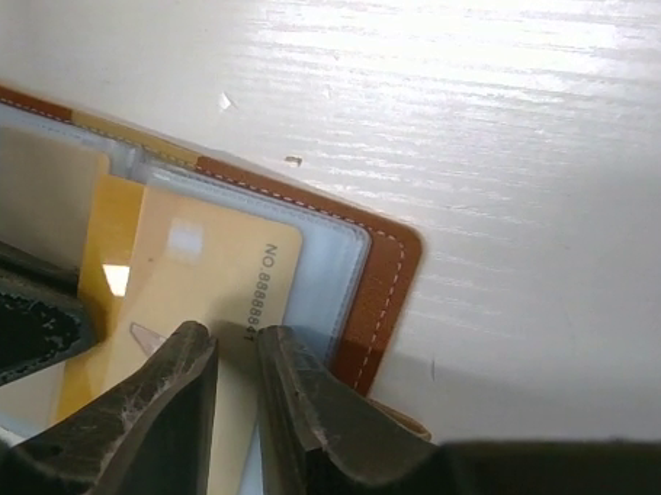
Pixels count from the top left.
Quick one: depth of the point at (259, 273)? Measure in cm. The depth is 15.4cm.
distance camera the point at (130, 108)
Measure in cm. The point at (130, 108) sits about 16.4cm away.
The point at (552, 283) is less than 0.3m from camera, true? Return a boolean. True
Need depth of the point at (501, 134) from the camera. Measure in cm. 13.4cm from the camera.
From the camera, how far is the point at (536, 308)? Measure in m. Maybe 0.135m.
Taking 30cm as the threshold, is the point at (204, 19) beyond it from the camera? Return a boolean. False
